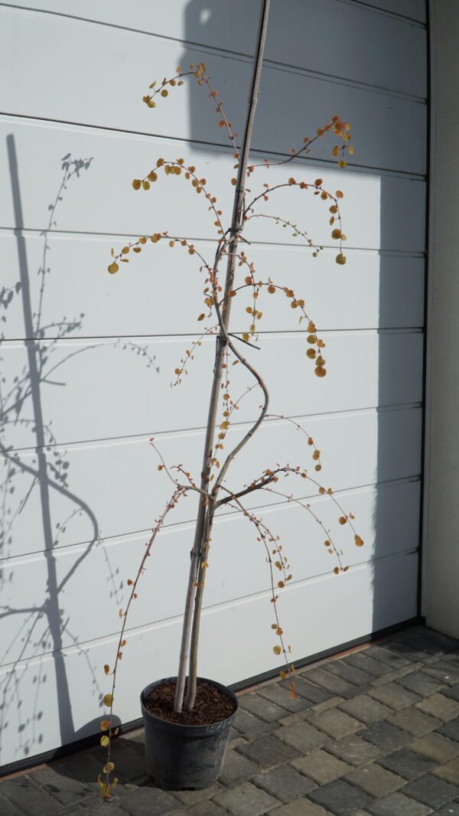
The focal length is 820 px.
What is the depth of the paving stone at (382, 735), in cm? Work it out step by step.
Edges: (359, 734), (411, 737)
True span ~ 19.0 cm
Span in the image = sqrt((411 - 359)**2 + (737 - 734)**2) = 52 px
Depth = focal length * true span / span in the image = 820 * 19.0 / 52 = 299.6 cm
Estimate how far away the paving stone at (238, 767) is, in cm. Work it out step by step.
Edges: (239, 753), (226, 787)
True span ~ 12.4 cm
Span in the image = sqrt((239 - 226)**2 + (787 - 753)**2) = 36 px
Depth = focal length * true span / span in the image = 820 * 12.4 / 36 = 282.4 cm
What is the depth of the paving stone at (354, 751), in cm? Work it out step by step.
Edges: (326, 747), (383, 753)
True span ~ 20.0 cm
Span in the image = sqrt((383 - 326)**2 + (753 - 747)**2) = 57 px
Depth = focal length * true span / span in the image = 820 * 20.0 / 57 = 287.7 cm
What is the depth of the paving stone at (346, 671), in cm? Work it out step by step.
Edges: (329, 662), (370, 679)
True span ~ 19.0 cm
Span in the image = sqrt((370 - 329)**2 + (679 - 662)**2) = 44 px
Depth = focal length * true span / span in the image = 820 * 19.0 / 44 = 354.1 cm
